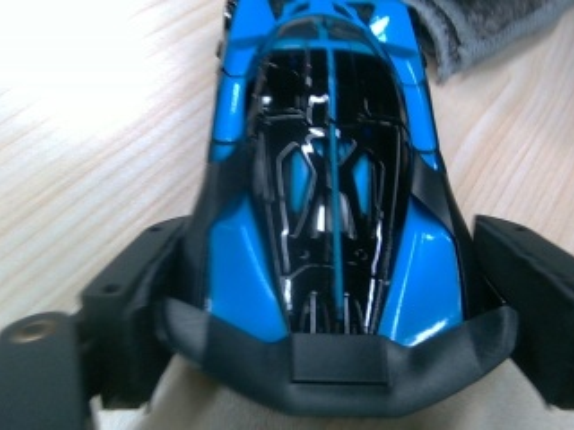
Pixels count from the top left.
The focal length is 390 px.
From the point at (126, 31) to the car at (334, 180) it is 13 cm.
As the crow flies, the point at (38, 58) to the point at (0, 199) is 6 cm.
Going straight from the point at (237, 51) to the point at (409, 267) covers 7 cm.
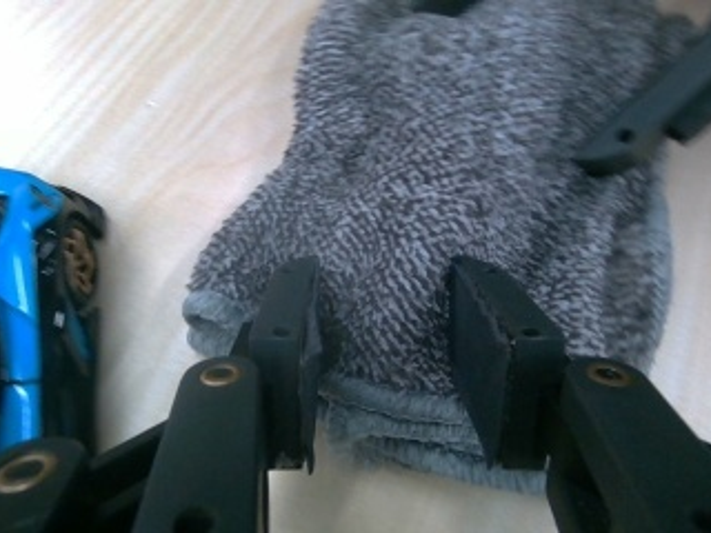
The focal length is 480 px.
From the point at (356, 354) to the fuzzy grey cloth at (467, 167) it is 5 cm.
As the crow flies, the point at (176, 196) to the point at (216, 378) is 9 cm.
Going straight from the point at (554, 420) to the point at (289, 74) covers 14 cm.
